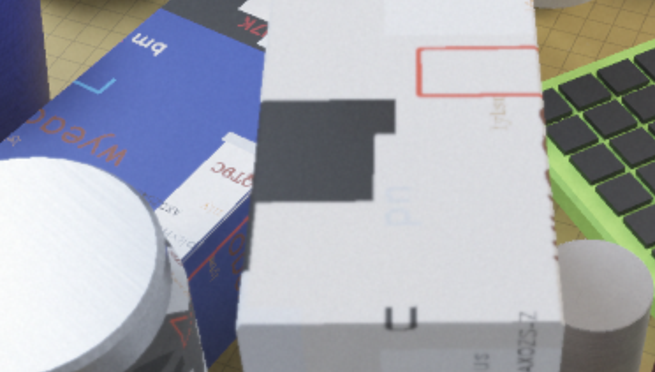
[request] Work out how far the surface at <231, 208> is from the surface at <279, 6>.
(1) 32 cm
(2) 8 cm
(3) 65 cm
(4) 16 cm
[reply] 4
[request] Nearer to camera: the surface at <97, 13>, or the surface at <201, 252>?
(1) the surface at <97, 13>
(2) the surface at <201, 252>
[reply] 2
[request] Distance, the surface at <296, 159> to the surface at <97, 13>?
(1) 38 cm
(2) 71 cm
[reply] 1
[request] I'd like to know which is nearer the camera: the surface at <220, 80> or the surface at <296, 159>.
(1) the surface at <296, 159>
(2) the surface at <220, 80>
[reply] 1
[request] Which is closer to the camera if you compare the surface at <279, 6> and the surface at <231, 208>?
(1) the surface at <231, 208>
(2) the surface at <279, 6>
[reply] 2
